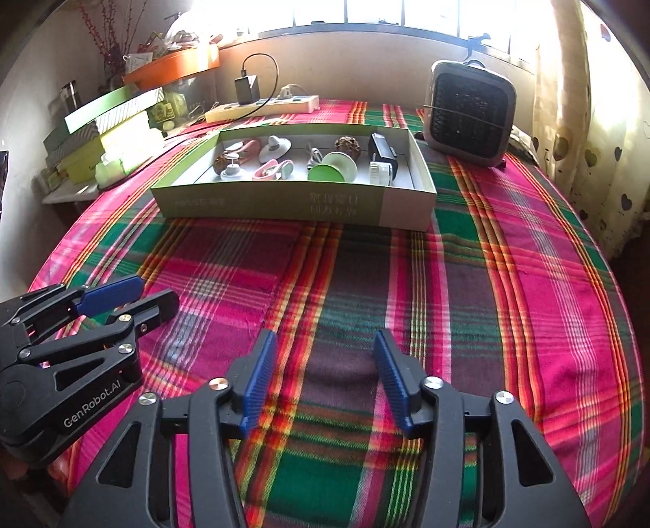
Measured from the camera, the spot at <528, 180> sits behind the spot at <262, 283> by 9.8 cm.
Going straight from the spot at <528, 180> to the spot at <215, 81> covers 79.4 cm.
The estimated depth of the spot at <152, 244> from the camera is 18.7 cm.
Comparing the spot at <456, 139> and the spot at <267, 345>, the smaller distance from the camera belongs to the spot at <267, 345>.
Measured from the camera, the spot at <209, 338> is 13.0 cm away.
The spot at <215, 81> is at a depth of 52.4 cm.
